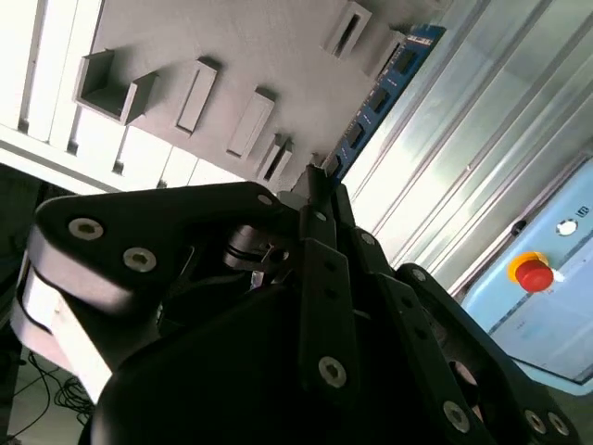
What distance separates the stick at column 382, row 91 from the camera?
15.2 centimeters

Compute the depth difference, the point at column 282, row 104 minus the point at column 341, row 418.
22.4 centimeters

Estimate the camera's range to the point at column 184, row 333.
6.8 centimeters

Give me the difference in range between the point at column 556, row 271 and the point at column 347, row 147, the first being farther.
18.4 centimeters

Estimate, in the real 3D scene, the distance from the stick at column 382, row 91 to the point at column 543, row 371.
42.6 centimeters

Estimate depth: the point at column 543, row 371.
41.5 centimeters

How far from the camera would you say the point at column 357, row 386 is?
6.7 centimeters

Determine the distance from the point at column 282, row 104 to the point at column 347, row 147.
14.4 centimeters

